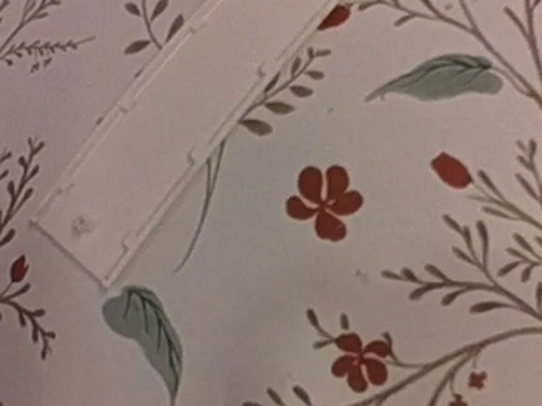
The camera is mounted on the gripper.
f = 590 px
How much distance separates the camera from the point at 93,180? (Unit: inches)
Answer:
About 5.5in.
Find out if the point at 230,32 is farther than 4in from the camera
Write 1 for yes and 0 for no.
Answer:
1
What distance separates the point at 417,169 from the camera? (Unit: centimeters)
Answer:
About 13.0cm.
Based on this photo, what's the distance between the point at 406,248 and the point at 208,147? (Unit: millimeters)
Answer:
About 50mm.
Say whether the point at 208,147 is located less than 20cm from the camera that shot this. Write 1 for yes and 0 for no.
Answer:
1
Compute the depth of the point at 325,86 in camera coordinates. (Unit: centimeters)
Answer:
About 13.9cm.
